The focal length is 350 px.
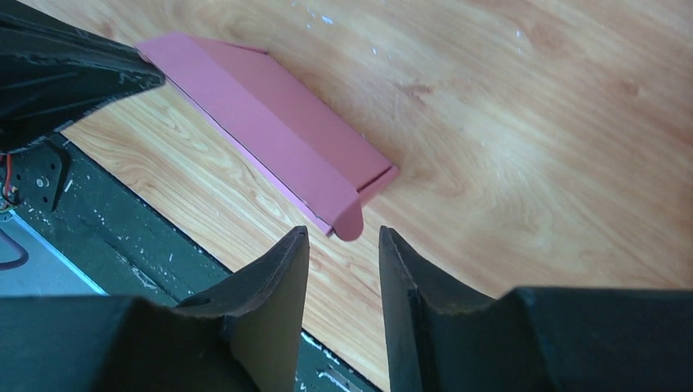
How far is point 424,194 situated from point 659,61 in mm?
137

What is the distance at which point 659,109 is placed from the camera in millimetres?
180

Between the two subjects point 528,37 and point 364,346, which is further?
point 364,346

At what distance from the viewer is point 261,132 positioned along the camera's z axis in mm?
166

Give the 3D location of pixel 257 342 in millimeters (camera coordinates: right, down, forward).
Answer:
(-16, 28, 67)

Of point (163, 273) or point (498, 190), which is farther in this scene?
point (163, 273)

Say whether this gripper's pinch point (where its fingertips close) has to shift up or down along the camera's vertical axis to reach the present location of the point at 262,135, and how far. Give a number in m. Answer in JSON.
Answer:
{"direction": "up", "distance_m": 0.046}

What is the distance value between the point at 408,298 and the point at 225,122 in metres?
0.124

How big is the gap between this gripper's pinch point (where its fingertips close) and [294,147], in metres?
0.046

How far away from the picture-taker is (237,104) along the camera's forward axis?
17.0cm

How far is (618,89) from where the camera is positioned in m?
0.184

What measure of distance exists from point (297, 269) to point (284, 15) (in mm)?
192

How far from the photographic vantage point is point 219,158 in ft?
0.919

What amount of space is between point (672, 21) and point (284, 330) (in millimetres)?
228

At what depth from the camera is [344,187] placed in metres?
0.154

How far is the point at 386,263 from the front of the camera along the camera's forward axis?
0.110 metres

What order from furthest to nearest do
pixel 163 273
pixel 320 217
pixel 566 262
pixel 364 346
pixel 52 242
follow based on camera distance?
1. pixel 52 242
2. pixel 163 273
3. pixel 364 346
4. pixel 566 262
5. pixel 320 217

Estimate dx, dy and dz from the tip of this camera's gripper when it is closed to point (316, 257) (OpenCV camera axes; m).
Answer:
(-0.014, 0.031, 0.120)

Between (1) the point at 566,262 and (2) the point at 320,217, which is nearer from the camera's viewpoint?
(2) the point at 320,217

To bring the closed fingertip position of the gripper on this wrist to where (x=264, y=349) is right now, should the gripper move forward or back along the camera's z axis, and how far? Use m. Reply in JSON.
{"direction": "back", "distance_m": 0.078}

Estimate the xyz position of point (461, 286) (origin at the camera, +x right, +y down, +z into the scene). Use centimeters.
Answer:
(2.8, 2.2, 8.4)

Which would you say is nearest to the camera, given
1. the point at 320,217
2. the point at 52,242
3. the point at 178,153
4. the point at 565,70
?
the point at 320,217

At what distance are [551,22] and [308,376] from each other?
30.4 cm

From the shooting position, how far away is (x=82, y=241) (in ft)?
1.153

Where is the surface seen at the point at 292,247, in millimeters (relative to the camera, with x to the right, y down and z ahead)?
(-17, 18, 115)

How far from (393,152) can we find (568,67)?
10.8cm

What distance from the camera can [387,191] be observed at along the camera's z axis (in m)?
0.239
